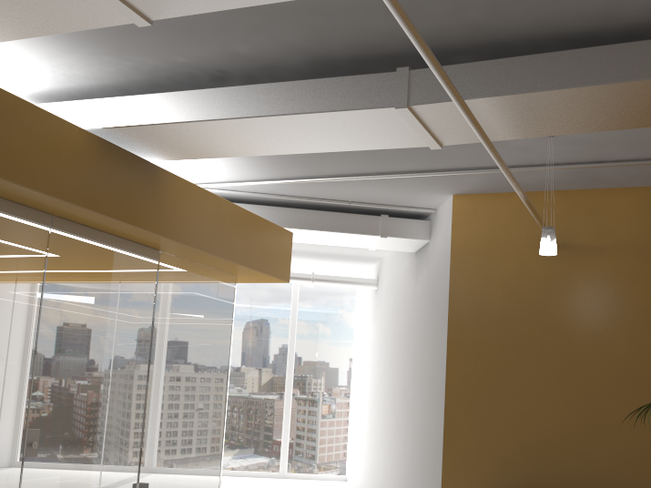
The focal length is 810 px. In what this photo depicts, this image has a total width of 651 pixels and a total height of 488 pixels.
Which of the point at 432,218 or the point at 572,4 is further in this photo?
the point at 432,218

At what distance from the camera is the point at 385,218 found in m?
11.6

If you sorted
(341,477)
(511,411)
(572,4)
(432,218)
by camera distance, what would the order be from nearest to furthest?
(572,4) → (511,411) → (432,218) → (341,477)

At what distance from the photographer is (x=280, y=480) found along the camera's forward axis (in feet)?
56.2

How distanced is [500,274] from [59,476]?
223 inches

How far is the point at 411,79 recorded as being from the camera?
6.33 meters

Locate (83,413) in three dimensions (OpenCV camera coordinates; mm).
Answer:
(-2367, 1663, 7927)

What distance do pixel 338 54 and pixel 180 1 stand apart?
1.82m

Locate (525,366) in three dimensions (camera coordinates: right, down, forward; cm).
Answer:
(246, 151, 979)

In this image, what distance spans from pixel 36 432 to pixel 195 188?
3049 millimetres

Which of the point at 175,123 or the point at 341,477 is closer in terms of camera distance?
the point at 175,123

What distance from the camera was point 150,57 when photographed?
6.97 m

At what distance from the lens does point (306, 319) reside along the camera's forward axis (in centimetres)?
1821

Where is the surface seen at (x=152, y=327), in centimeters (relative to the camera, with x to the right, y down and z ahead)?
(-192, 93, 901)

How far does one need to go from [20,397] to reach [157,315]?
213 centimetres

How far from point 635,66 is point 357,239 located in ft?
21.8

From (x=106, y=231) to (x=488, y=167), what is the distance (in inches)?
170

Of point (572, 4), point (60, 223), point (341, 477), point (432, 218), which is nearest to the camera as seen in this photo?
point (572, 4)

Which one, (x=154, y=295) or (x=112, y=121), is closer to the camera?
(x=112, y=121)

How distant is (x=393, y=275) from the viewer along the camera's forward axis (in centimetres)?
1424

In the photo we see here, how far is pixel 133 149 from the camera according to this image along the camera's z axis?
26.4 ft

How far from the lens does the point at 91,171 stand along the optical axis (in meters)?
7.39

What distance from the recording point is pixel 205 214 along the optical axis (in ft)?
29.9
